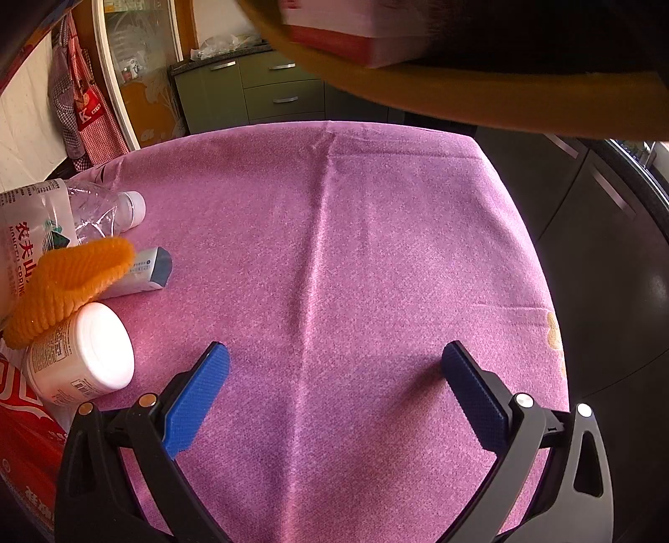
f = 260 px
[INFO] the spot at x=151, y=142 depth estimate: 0.916 metres.
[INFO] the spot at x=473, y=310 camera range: 0.124 metres.
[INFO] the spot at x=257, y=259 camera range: 0.148 metres.
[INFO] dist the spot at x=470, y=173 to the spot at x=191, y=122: 1.695 metres.
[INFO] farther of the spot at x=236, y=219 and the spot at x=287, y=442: The spot at x=236, y=219.
